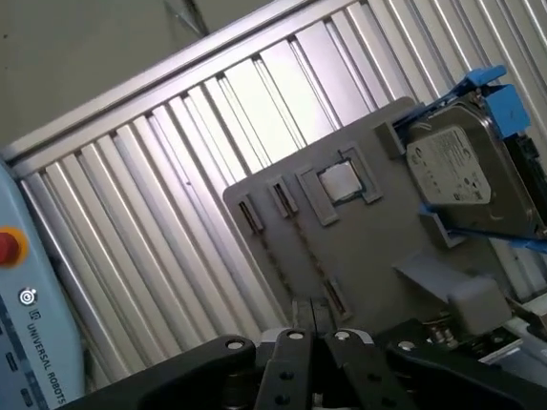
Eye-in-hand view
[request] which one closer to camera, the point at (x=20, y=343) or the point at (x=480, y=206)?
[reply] the point at (x=480, y=206)
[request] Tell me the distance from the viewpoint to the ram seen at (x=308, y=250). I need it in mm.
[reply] 360 millimeters
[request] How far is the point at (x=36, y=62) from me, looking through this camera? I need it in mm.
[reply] 1105 millimeters
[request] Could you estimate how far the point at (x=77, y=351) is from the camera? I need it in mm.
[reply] 352 millimeters
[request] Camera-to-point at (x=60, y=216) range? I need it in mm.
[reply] 377 millimeters
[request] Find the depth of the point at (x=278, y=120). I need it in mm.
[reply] 368 millimeters
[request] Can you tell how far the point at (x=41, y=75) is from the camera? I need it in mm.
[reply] 1106 millimeters
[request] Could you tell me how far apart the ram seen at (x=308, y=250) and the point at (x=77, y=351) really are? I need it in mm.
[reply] 235 millimeters
